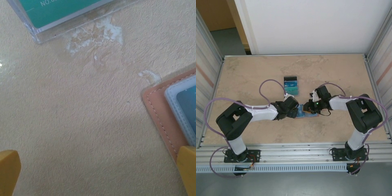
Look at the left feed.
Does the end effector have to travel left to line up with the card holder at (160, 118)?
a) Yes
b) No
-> b) No
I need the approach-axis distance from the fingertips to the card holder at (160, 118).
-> 15 millimeters
